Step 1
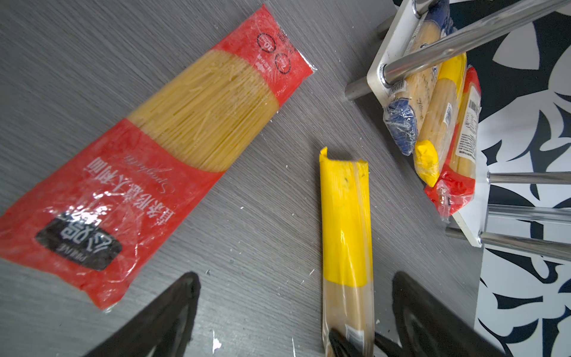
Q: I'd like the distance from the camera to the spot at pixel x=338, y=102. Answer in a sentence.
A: In camera coordinates, the spot at pixel x=338, y=102 has a depth of 31.0 centimetres.
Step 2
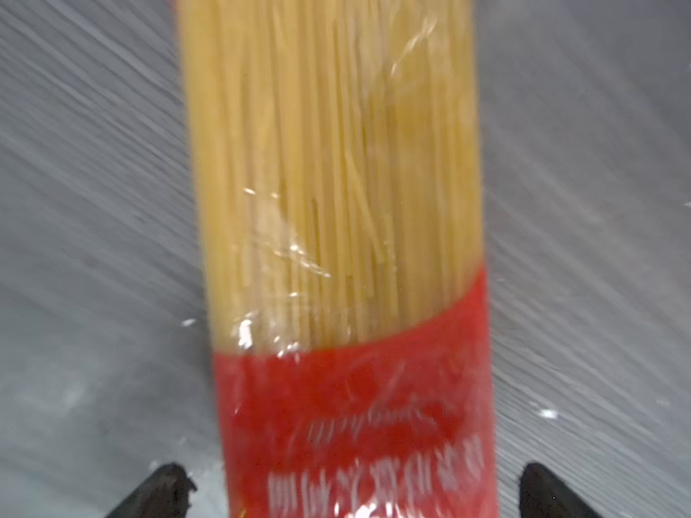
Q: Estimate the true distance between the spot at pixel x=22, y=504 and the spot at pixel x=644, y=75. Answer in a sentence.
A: Taking depth into account, the spot at pixel x=22, y=504 and the spot at pixel x=644, y=75 are 26.1 centimetres apart.
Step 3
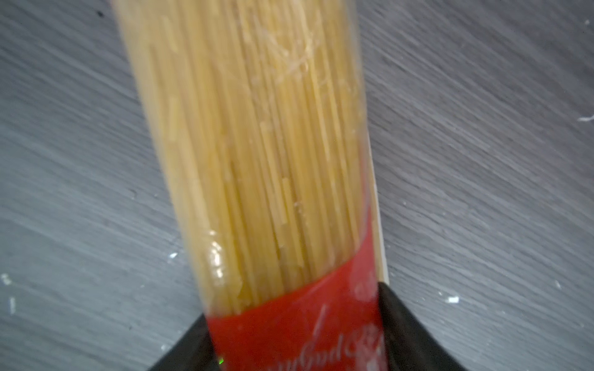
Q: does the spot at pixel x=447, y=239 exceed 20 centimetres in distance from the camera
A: No.
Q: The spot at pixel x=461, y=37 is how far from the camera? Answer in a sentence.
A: Seen from the camera, the spot at pixel x=461, y=37 lies at a depth of 8.7 centimetres.
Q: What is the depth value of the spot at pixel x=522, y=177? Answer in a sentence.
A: The photo places the spot at pixel x=522, y=177 at a depth of 9.6 centimetres.
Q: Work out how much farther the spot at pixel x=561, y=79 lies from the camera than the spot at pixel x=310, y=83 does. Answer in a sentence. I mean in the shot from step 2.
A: The camera's distance to the spot at pixel x=561, y=79 is greater than its distance to the spot at pixel x=310, y=83 by 5.7 centimetres.
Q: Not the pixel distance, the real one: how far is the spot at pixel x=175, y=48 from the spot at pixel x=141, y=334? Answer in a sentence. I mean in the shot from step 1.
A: A string stretched from the spot at pixel x=175, y=48 to the spot at pixel x=141, y=334 would measure 20.9 centimetres.
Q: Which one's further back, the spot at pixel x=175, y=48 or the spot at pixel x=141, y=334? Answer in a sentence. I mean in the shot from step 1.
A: Comparing the spot at pixel x=141, y=334 and the spot at pixel x=175, y=48, the more distant object is the spot at pixel x=175, y=48.
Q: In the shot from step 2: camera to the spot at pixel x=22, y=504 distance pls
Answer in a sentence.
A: In camera coordinates, the spot at pixel x=22, y=504 has a depth of 10.6 centimetres.
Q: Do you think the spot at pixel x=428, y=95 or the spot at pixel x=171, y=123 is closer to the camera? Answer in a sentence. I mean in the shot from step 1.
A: Between the spot at pixel x=428, y=95 and the spot at pixel x=171, y=123, the one closer to the camera is the spot at pixel x=171, y=123.
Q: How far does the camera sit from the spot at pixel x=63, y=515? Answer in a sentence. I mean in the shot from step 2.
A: The photo places the spot at pixel x=63, y=515 at a depth of 10.9 centimetres.
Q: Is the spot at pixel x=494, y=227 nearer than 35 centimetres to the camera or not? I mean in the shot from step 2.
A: Yes.
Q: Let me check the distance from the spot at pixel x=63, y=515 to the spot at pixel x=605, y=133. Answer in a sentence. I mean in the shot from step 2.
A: The segment joining the spot at pixel x=63, y=515 and the spot at pixel x=605, y=133 has a length of 22.6 centimetres.
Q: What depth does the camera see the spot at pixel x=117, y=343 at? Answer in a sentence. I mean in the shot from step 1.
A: From where the picture was taken, the spot at pixel x=117, y=343 is about 6.3 centimetres away.
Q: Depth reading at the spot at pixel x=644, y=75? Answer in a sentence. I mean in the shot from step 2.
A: Looking through the camera, the spot at pixel x=644, y=75 is about 15.9 centimetres away.
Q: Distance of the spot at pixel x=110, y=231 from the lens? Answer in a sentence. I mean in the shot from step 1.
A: The depth at the spot at pixel x=110, y=231 is 13.5 centimetres.
